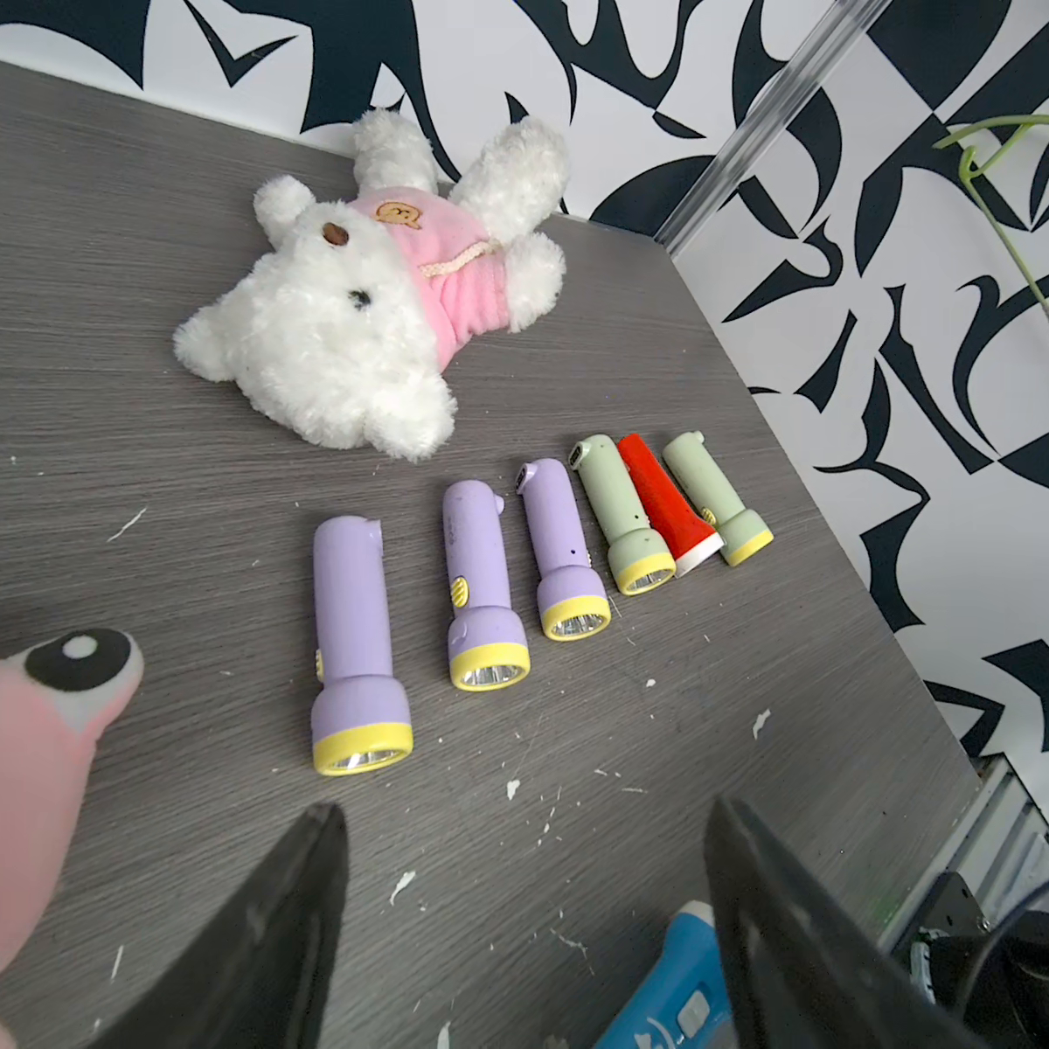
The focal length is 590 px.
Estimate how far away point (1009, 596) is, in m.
0.625
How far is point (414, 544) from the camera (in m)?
0.377
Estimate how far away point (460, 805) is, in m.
0.312
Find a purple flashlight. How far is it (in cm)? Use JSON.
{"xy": [574, 606], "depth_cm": 36.8}
